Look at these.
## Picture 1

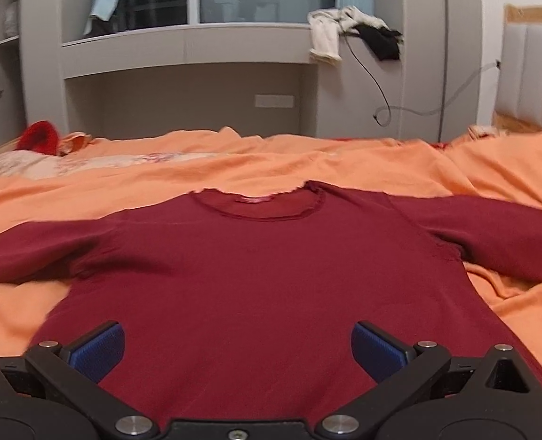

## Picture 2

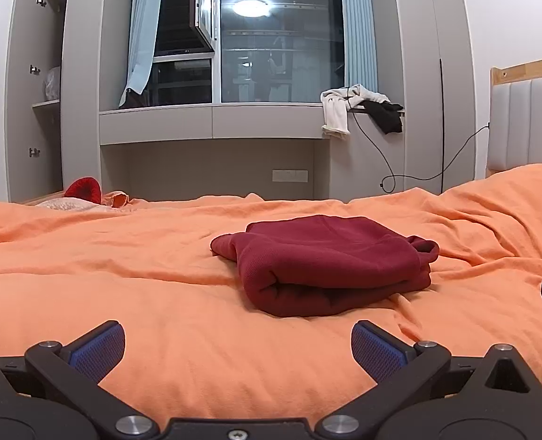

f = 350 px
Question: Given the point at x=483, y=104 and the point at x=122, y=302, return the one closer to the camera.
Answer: The point at x=122, y=302.

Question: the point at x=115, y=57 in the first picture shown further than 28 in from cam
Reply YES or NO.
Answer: YES.

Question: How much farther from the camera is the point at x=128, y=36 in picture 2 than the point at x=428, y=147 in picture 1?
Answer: 60.8 in.

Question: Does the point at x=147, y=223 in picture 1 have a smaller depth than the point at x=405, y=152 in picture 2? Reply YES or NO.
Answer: YES.

